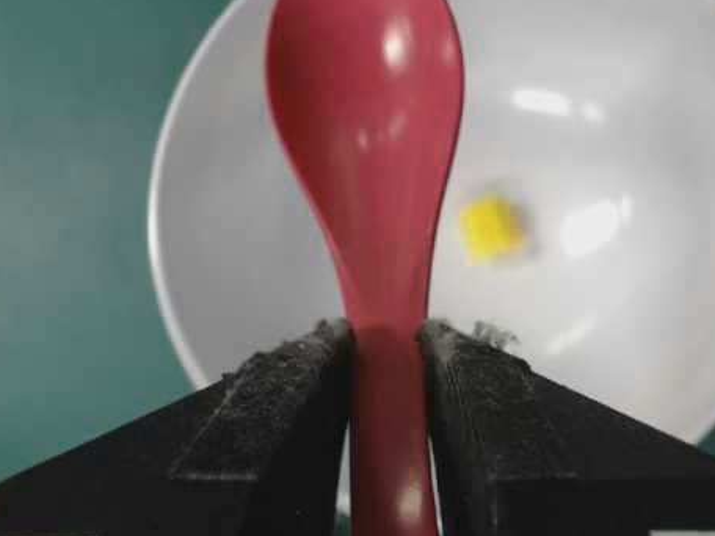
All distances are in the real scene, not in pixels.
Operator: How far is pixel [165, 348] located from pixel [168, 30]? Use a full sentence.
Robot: The segment joining pixel [165, 348] and pixel [168, 30] has a length of 4.3 inches.
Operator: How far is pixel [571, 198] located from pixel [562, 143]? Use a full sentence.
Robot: The segment joining pixel [571, 198] and pixel [562, 143] has a length of 0.7 inches.
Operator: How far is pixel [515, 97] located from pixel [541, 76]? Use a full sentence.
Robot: The segment joining pixel [515, 97] and pixel [541, 76] has a length of 0.4 inches.
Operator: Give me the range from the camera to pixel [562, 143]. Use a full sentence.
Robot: The image puts pixel [562, 143] at a depth of 12.2 inches.
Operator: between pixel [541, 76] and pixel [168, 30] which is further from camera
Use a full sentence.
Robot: Seen from the camera, of pixel [541, 76] and pixel [168, 30] the further one is pixel [168, 30].
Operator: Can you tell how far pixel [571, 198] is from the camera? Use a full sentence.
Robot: The estimated depth of pixel [571, 198] from the camera is 12.1 inches.
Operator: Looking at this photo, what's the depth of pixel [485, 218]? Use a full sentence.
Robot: As far as I can tell, pixel [485, 218] is 12.0 inches from the camera.
